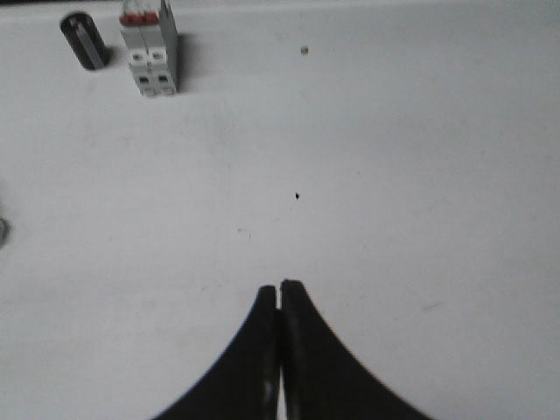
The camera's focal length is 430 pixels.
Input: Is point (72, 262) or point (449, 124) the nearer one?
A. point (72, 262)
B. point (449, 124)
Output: A
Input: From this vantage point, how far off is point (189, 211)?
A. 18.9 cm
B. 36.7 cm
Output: B
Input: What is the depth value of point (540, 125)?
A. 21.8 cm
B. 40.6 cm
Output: B
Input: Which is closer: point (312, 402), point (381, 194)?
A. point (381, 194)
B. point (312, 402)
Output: B
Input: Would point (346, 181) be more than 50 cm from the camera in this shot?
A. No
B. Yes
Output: A
